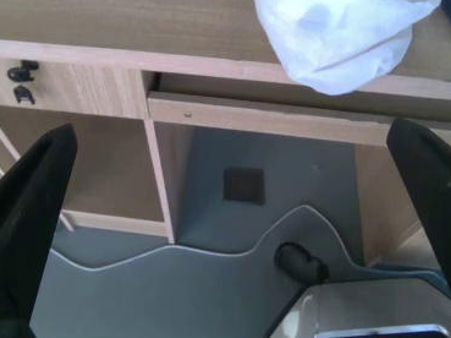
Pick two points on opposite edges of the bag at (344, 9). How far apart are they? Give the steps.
Actual size ≈ 17.0 cm
Opposite edges: (257, 9), (433, 9)
Size in pixels = 433 - 257 = 176 px
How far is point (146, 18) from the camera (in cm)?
45.3
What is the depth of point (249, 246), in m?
0.977
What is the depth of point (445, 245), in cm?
10.1
